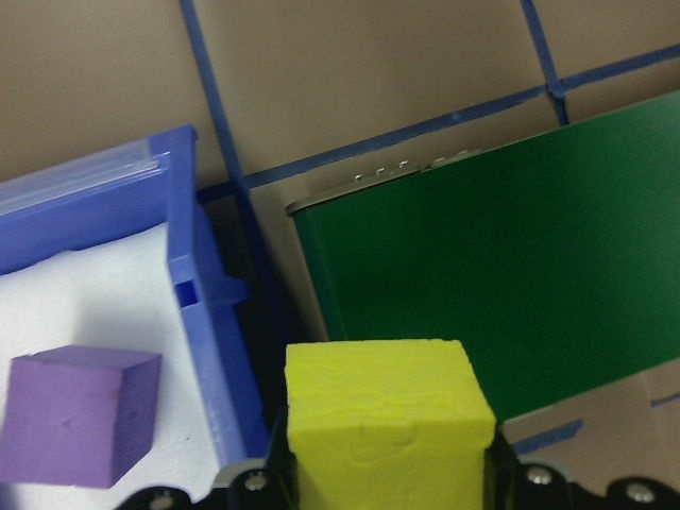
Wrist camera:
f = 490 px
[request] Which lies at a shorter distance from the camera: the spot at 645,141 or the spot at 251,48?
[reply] The spot at 645,141.
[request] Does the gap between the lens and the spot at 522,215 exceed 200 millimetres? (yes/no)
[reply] Yes.
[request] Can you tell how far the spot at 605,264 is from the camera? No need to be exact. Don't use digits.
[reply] Two hundred eighty millimetres.
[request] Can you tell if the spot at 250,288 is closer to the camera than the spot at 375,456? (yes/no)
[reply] No.
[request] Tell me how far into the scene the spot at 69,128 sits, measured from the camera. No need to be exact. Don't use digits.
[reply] Three hundred fifty-two millimetres.
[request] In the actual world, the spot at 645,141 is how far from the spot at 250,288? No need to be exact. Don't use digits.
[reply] Two hundred sixty-three millimetres.
